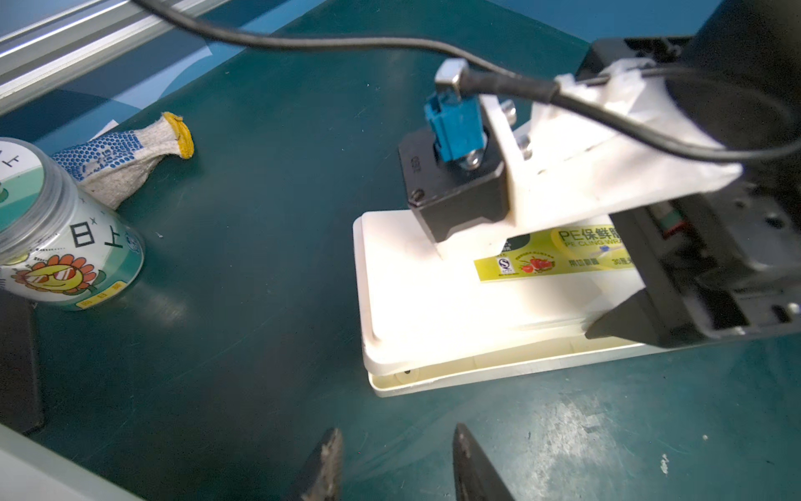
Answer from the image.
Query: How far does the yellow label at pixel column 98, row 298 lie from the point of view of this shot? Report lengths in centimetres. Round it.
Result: roughly 21 cm
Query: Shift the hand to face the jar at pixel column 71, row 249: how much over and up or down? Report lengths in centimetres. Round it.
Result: left: 21 cm; up: 2 cm
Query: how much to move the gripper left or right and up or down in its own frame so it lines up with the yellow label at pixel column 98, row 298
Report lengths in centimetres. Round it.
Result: left: 23 cm; down: 3 cm
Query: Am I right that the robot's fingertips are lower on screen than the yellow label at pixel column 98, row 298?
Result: yes
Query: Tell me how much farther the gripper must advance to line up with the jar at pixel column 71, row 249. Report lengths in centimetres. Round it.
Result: roughly 11 cm
